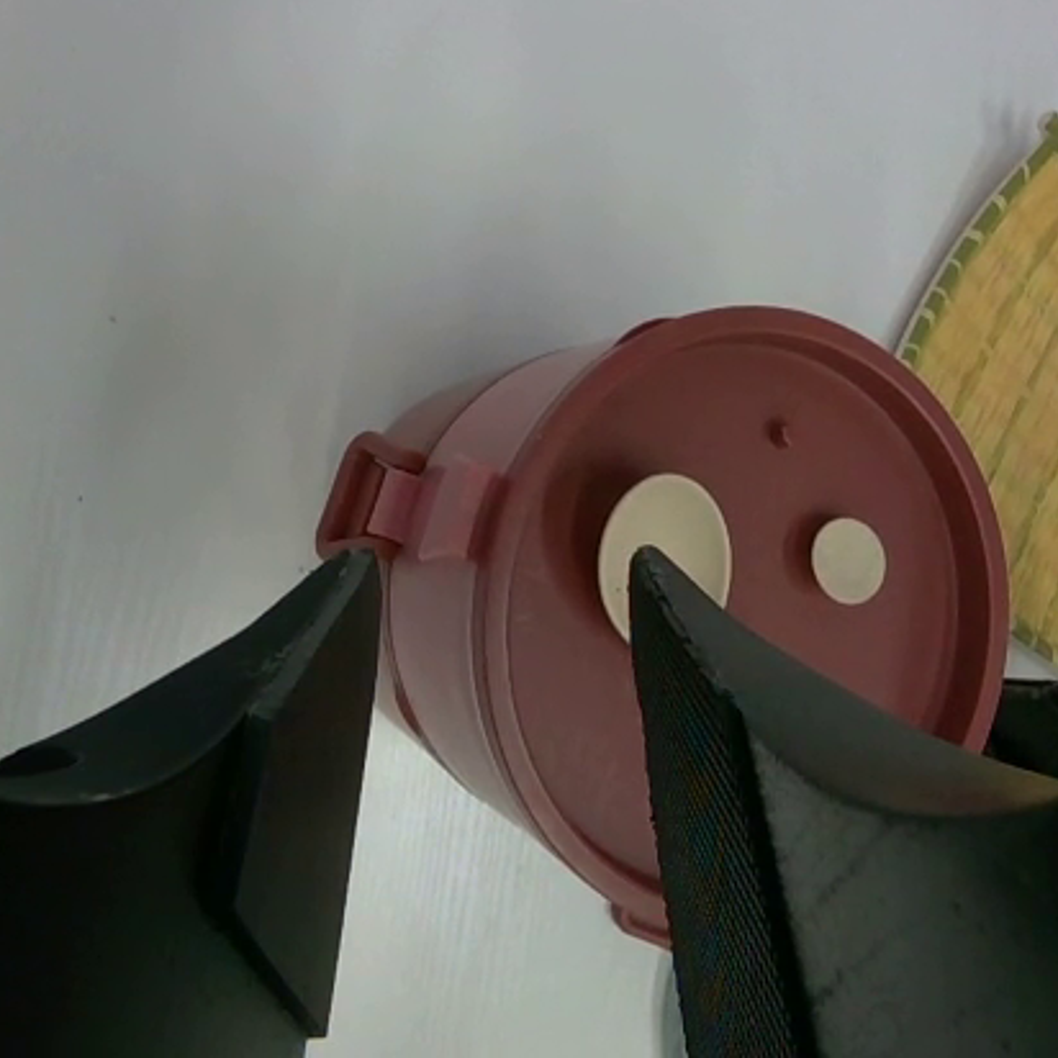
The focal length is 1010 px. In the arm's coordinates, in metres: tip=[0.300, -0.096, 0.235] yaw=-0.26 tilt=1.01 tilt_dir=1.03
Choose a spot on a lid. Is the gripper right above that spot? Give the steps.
Lid: pixel (864, 555)
Going straight down, the gripper lands at: (255, 547)
Error right in the picture ~ 0.119 m
Error up in the picture ~ 0.000 m
Picture right, in the arm's axes = (cos(yaw), sin(yaw)) = (cos(-0.26), sin(-0.26)) = (0.966, -0.257)
Picture up, in the arm's axes = (-sin(yaw), cos(yaw)) = (0.257, 0.966)
Move = error right * picture right + error up * picture up = 0.119 * (0.966, -0.257) + 0.000 * (0.257, 0.966) = (0.115, -0.031) m
New position = tip + move = (0.300, -0.096) + (0.115, -0.031) = (0.415, -0.127) m
Length of the move = sqrt(0.115**2 + (-0.031)**2) = 0.119 m
Lined up (within 0.02 m)? 0.119 >= 0.02, so no
